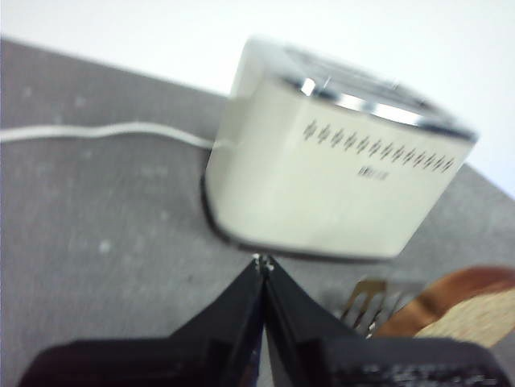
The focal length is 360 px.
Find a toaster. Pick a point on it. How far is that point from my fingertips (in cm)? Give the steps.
Where the fingertips would meet: pixel (263, 267), depth ≈ 13.3 cm
Toaster: pixel (331, 161), depth ≈ 32.5 cm
Forward = object depth − fingertip depth = 32.5 − 13.3 = 19.2 cm
Right of the fingertips ≈ 6.1 cm
Down from the fingertips ≈ -5.6 cm
Straight-line distance = √(forward² + right² + down²) = √(19.2² + 6.1² + (-5.6)²) = 20.9 cm
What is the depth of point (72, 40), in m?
0.653
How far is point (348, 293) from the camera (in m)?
0.382
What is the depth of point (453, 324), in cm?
22.8
